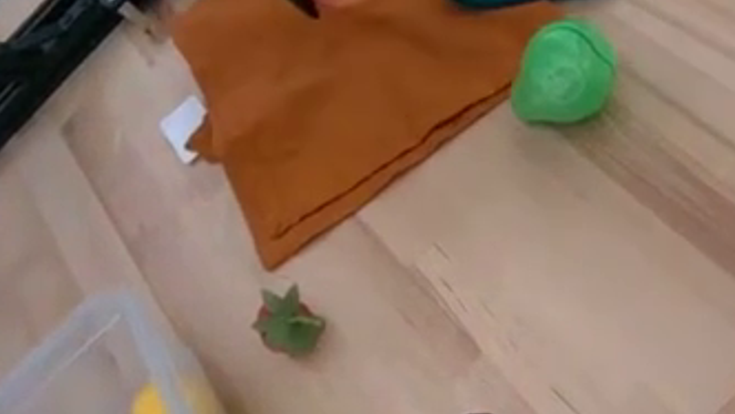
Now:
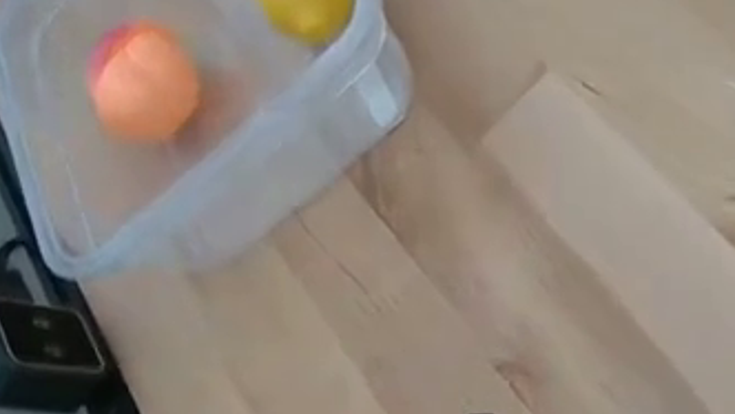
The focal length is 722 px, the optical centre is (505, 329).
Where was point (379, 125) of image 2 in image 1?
out of view
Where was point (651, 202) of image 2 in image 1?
out of view
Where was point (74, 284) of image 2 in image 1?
out of view
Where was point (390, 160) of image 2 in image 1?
out of view
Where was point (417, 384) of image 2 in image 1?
out of view
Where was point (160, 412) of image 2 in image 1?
out of view
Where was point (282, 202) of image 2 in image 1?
out of view
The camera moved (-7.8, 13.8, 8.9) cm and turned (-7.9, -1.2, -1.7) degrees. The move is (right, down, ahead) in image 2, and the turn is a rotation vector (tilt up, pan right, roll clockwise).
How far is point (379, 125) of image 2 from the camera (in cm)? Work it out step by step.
Same point in image 1: out of view, so can't triangulate
Depth ≈ 30.4 cm
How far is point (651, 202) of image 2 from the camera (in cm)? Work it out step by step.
Same point in image 1: out of view, so can't triangulate
Depth ≈ 26.2 cm
